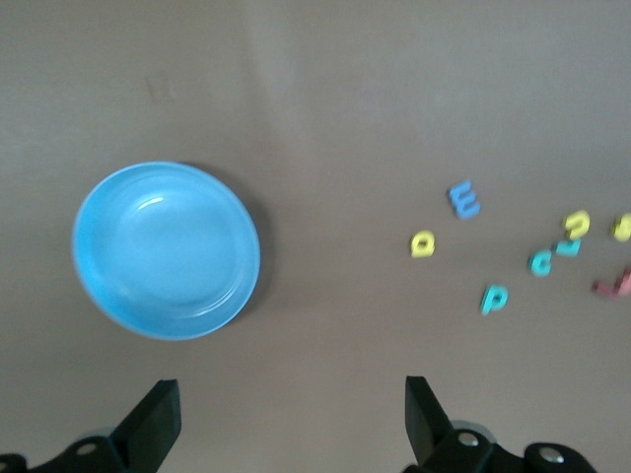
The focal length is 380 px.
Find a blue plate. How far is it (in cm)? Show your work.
Pixel: (168, 250)
Edges: (99, 184), (232, 317)
Size in pixels = √((232 − 99)² + (317 − 184)²) = 188 px
True size ≈ 19.7 cm
Depth = focal length × true size / size in pixels = 380 × 19.7 / 188 = 39.8 cm
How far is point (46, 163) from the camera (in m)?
0.406
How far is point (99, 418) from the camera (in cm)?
48.8
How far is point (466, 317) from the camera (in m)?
0.456
